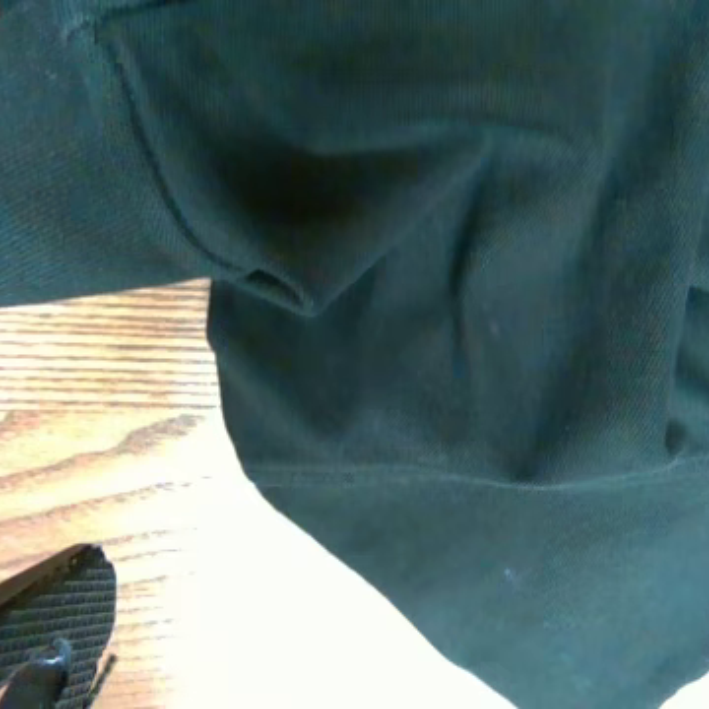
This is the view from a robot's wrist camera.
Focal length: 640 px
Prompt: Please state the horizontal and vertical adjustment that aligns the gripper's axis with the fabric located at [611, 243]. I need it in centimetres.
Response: Move 4.4 centimetres right and 3.2 centimetres up.

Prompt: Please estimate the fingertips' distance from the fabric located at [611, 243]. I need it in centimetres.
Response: 8.9 centimetres, roughly.

